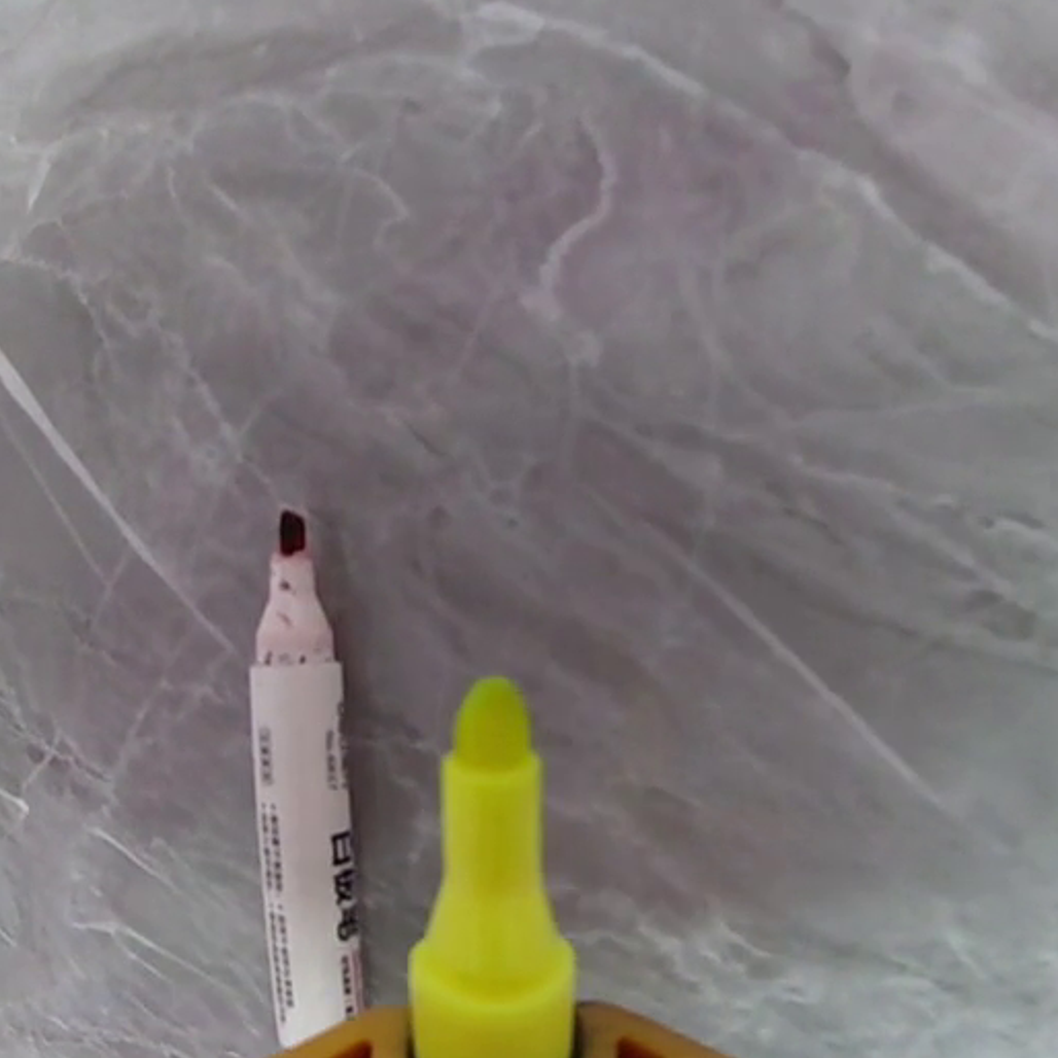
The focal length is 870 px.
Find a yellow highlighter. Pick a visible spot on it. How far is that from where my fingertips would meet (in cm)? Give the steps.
Where the fingertips would meet: at (527, 1039), depth ≈ 9.0 cm
Yellow highlighter: at (490, 964), depth ≈ 6.6 cm
Ahead = object depth - fingertip depth = 6.6 - 9.0 = -2.4 cm
Right of the fingertips ≈ -0.4 cm
Down from the fingertips ≈ -2.0 cm
Total distance = sqrt(ahead^2 + right^2 + down^2) = sqrt((-2.4)^2 + (-0.4)^2 + (-2.0)^2) = 3.1 cm
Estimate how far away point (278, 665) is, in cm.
13.5
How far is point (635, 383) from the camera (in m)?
0.134
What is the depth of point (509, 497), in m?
0.139
